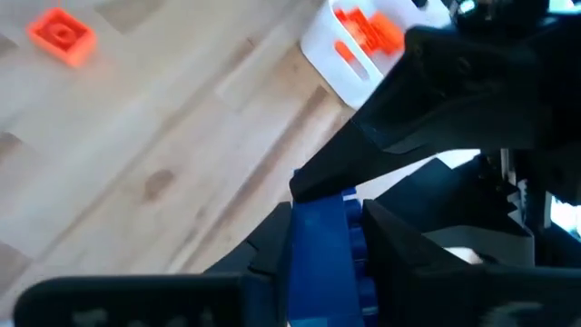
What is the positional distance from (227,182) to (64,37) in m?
0.19

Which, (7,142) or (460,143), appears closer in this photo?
(460,143)

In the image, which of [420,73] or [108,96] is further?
[108,96]

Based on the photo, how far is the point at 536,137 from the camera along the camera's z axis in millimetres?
95

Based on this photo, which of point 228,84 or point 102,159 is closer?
point 102,159

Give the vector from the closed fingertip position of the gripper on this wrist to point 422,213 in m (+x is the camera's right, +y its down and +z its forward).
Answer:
(0.041, 0.001, 0.011)

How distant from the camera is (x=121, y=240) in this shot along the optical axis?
0.25 metres

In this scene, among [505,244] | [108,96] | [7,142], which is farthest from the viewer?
[108,96]

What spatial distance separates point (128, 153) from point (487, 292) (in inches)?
11.46

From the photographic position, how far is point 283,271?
0.241 ft

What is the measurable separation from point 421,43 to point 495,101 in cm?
3.5

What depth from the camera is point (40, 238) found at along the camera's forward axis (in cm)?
22.8

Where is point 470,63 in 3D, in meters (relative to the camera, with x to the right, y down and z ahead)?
(0.061, -0.035, 0.101)

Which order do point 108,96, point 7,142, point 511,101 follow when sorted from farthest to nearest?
point 108,96 > point 7,142 > point 511,101

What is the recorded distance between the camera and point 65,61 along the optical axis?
0.25m

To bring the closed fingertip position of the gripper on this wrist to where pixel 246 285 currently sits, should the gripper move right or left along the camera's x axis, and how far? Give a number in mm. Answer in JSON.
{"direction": "left", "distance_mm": 17}

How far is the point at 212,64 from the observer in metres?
0.32

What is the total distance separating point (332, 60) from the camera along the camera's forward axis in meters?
0.36

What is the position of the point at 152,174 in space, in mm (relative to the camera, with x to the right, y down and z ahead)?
(-133, 9, 275)

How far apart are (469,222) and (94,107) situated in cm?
29.8

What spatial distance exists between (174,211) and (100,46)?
168 mm

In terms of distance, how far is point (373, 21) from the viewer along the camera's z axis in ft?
1.39

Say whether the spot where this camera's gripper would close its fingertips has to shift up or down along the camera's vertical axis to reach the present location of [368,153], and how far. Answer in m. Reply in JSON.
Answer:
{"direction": "up", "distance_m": 0.022}

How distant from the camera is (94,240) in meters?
0.24

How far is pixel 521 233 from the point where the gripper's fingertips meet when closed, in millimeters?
94

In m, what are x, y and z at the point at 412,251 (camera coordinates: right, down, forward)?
(0.027, 0.020, 0.069)

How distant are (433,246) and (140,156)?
27.0cm
